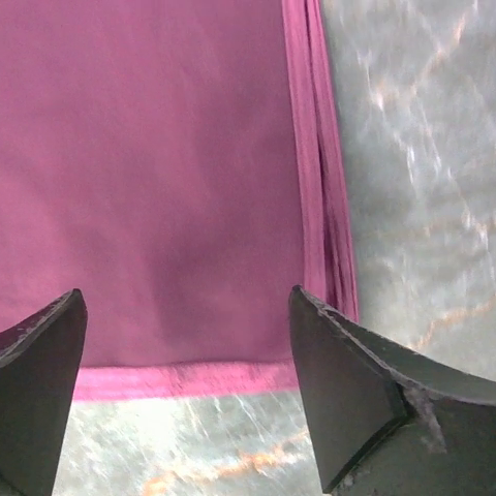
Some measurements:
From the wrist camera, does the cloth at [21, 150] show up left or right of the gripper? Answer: Left
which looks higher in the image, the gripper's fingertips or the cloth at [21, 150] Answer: The cloth at [21, 150]
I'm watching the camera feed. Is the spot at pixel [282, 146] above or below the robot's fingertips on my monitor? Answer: Above
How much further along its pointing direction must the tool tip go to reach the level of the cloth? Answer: 0.074 metres
